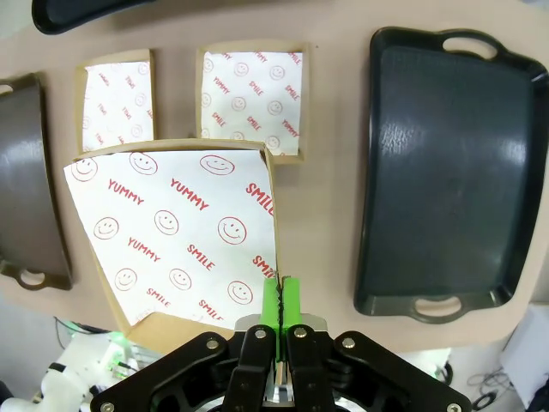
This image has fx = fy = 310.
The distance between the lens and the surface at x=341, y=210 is 41 cm.
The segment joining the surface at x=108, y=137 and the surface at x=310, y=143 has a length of 29 cm.
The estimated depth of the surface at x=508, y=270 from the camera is 40 cm.
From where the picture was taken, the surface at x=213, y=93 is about 37 cm away.
